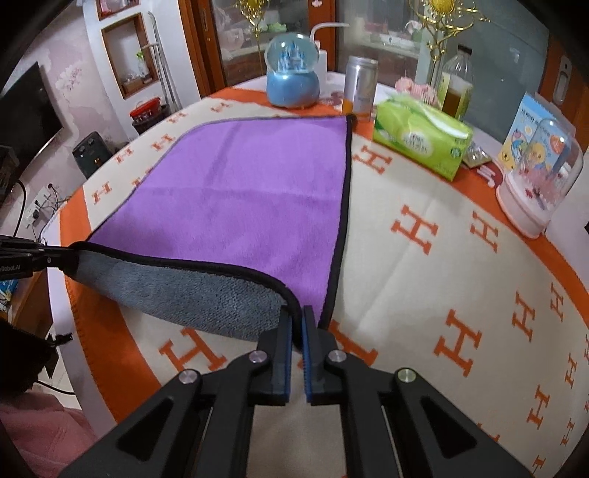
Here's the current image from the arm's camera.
how far away is the spot at (269,282) from the camera in this shot
Answer:
The camera is 5.3 in from the spot at (269,282).
Give me the range from the camera to the spot at (119,282).
Answer:
About 6.5 in from the camera.
depth of the spot at (351,314)
Answer:
The camera is 6.6 in from the spot at (351,314).
What distance separates the spot at (264,163) from the camera?
Answer:
Roughly 10.2 in.
Is it more than 24 in from the camera to the spot at (408,143)? (Y/N)
Answer:
N
